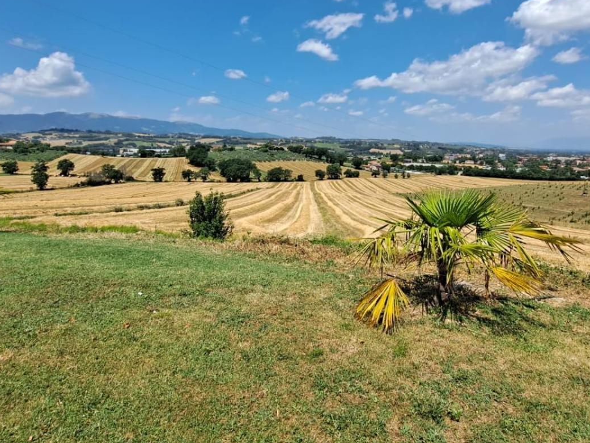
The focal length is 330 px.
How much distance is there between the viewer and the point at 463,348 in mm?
5568

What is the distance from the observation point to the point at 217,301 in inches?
289

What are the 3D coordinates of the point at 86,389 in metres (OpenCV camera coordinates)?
(-2.47, 2.00, 4.50)

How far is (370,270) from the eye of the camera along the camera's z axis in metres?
10.3

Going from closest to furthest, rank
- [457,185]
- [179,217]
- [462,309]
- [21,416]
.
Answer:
[21,416], [462,309], [179,217], [457,185]

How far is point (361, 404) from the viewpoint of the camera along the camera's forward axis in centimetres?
440

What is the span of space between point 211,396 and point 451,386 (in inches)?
126

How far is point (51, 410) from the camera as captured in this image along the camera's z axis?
4145 mm

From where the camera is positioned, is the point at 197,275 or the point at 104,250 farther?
the point at 104,250

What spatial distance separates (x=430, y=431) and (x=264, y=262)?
8.27m

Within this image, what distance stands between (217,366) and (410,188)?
6901 centimetres

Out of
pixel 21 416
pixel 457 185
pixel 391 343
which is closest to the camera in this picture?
pixel 21 416

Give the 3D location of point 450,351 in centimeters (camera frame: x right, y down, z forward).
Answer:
(260, 211, 551)

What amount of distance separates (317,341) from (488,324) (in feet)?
11.3

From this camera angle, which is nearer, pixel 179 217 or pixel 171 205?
pixel 179 217

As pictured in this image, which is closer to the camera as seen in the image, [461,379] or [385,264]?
[461,379]

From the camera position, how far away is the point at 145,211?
1649 inches

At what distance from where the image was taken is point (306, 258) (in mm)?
12112

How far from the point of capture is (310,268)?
1088cm

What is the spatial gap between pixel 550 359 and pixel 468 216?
268 cm

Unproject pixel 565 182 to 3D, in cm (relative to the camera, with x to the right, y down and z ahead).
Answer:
(5825, -826, 6596)

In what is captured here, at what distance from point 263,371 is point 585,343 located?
554cm

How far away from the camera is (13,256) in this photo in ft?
32.5
